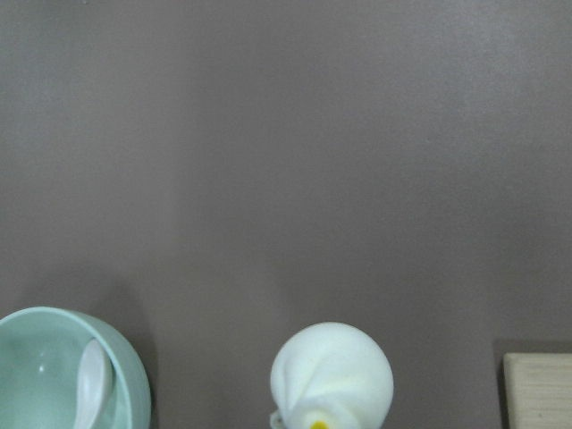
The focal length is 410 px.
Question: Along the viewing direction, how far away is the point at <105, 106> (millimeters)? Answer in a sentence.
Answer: In this image, the depth of the point at <105, 106> is roughly 340 mm.

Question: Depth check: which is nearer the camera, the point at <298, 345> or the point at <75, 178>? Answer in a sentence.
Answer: In this photo, of the point at <298, 345> and the point at <75, 178>, the one closer to the camera is the point at <298, 345>.

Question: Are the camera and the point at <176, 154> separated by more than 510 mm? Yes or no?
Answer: no

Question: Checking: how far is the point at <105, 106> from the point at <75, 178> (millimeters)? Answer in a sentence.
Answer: In the real scene, the point at <105, 106> and the point at <75, 178> are separated by 63 mm, point to point.

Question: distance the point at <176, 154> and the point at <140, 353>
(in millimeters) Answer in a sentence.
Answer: Going straight from the point at <176, 154> to the point at <140, 353> covers 150 mm.

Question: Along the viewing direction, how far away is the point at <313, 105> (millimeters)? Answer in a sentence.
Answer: In camera coordinates, the point at <313, 105> has a depth of 294 mm.

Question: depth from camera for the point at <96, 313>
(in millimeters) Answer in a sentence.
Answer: In this image, the depth of the point at <96, 313> is roughly 316 mm.

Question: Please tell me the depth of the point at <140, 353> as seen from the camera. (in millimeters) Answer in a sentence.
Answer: Measured from the camera, the point at <140, 353> is 302 mm away.

